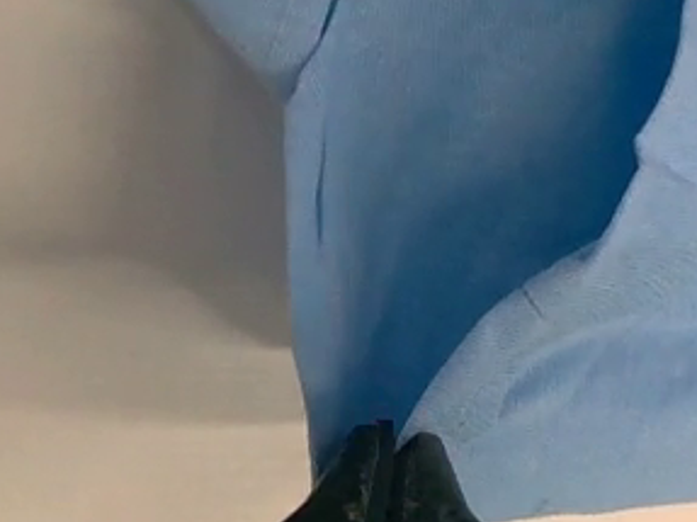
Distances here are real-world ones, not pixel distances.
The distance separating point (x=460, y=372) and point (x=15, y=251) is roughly 8.3 centimeters.
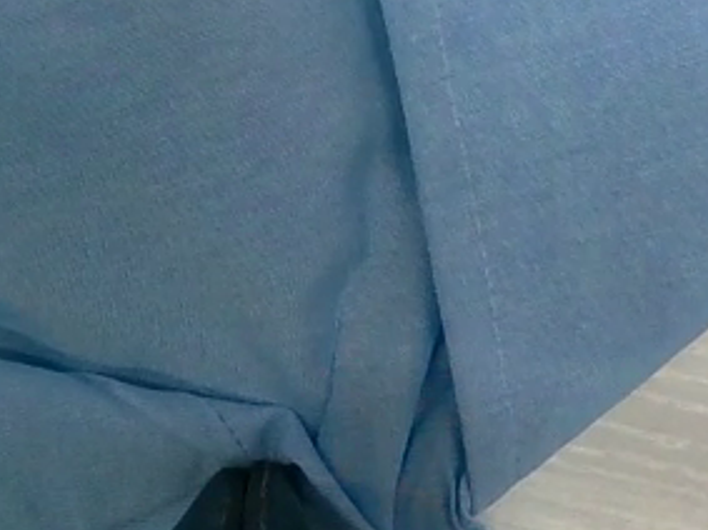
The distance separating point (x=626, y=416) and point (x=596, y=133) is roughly 4.0 centimeters.
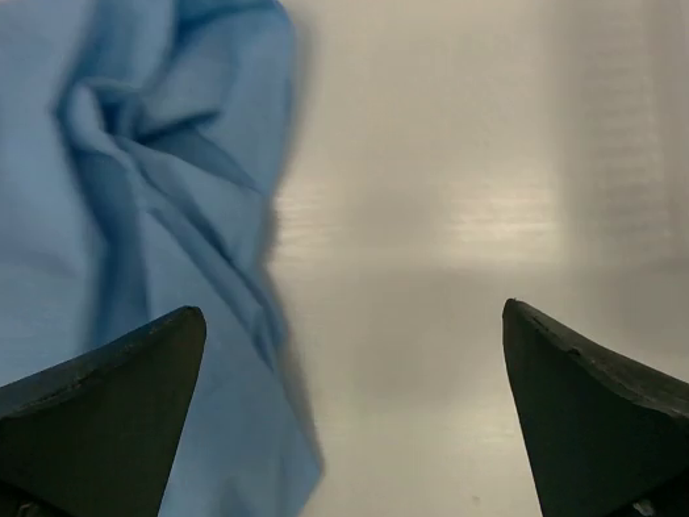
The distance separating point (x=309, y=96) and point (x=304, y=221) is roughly 7.2 centimeters.
